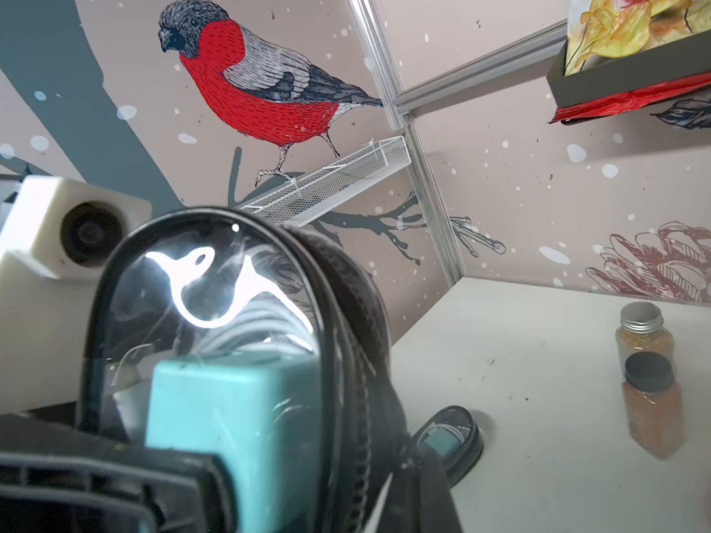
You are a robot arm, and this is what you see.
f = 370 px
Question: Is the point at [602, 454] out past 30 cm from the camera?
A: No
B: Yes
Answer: B: Yes

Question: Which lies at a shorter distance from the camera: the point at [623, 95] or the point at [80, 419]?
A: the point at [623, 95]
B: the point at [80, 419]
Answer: B: the point at [80, 419]

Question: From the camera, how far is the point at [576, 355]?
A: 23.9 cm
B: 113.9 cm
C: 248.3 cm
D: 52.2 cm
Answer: D: 52.2 cm

